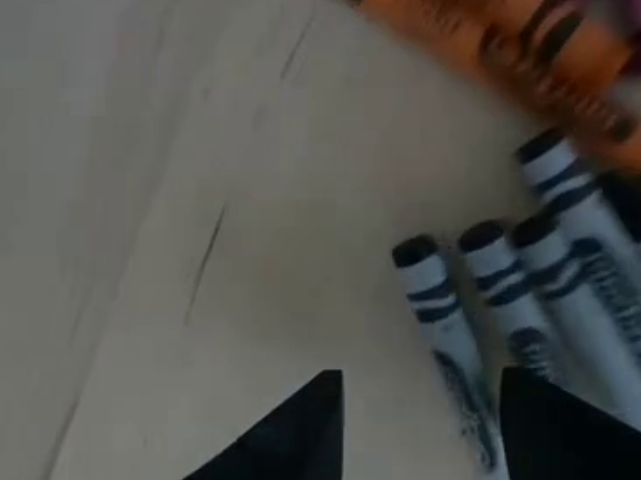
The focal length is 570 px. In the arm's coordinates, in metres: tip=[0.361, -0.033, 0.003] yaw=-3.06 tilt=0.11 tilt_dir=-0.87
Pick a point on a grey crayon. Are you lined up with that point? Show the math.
Grey crayon: pixel (529, 333)
Spot straight below the gripper: (421, 371)
Offset right in the picture ≈ 0.020 m
Offset up in the picture ≈ 0.010 m
Picture right, in the arm's axes = (cos(yaw), sin(yaw)) = (cos(-3.06), sin(-3.06)) = (-0.997, -0.082)
Picture up, in the arm's axes = (-sin(yaw), cos(yaw)) = (0.082, -0.997)
Move = offset right · picture right + offset up · picture up = 0.020 · (-0.997, -0.082) + 0.010 · (0.082, -0.997) = (-0.019, -0.012) m
Goal = tip + move = (0.361, -0.033) + (-0.019, -0.012) = (0.342, -0.045) m
Distance to move = √((-0.019)² + (-0.012)²) = 0.022 m
Lined up (within 0.02 m)? 0.022 ≥ 0.02, so no
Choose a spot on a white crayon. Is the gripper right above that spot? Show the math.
White crayon: pixel (557, 275)
Spot straight below the gripper: (421, 371)
Offset right in the picture ≈ 0.024 m
Offset up in the picture ≈ 0.022 m
Picture right, in the arm's axes = (cos(yaw), sin(yaw)) = (cos(-3.06), sin(-3.06)) = (-0.997, -0.082)
Picture up, in the arm's axes = (-sin(yaw), cos(yaw)) = (0.082, -0.997)
Move = offset right · picture right + offset up · picture up = 0.024 · (-0.997, -0.082) + 0.022 · (0.082, -0.997) = (-0.022, -0.024) m
Goal = tip + move = (0.361, -0.033) + (-0.022, -0.024) = (0.339, -0.057) m
Distance to move = √((-0.022)² + (-0.024)²) = 0.033 m
Lined up (within 0.02 m)? 0.033 ≥ 0.02, so no
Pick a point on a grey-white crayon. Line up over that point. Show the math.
Grey-white crayon: pixel (557, 174)
Spot straight below the gripper: (421, 371)
Offset right in the picture ≈ 0.022 m
Offset up in the picture ≈ 0.040 m
Picture right, in the arm's axes = (cos(yaw), sin(yaw)) = (cos(-3.06), sin(-3.06)) = (-0.997, -0.082)
Picture up, in the arm's axes = (-sin(yaw), cos(yaw)) = (0.082, -0.997)
Move = offset right · picture right + offset up · picture up = 0.022 · (-0.997, -0.082) + 0.040 · (0.082, -0.997) = (-0.019, -0.042) m
Goal = tip + move = (0.361, -0.033) + (-0.019, -0.042) = (0.342, -0.075) m
Distance to move = √((-0.019)² + (-0.042)²) = 0.046 m
Already lined up (within 0.02 m)? 0.046 ≥ 0.02, so no
